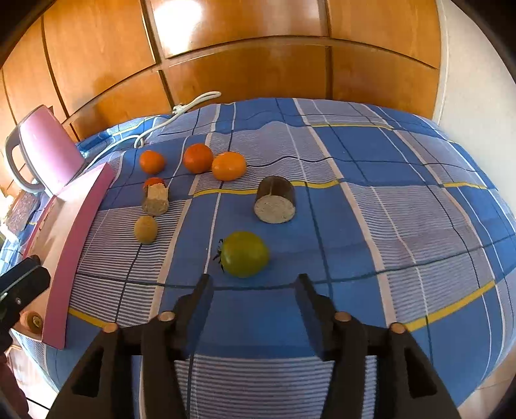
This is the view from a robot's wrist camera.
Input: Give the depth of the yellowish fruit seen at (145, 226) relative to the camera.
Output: Depth: 17.1 centimetres.
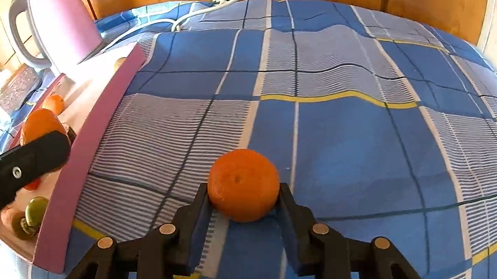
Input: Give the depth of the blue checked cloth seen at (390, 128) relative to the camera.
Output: Depth: 14.8 centimetres.
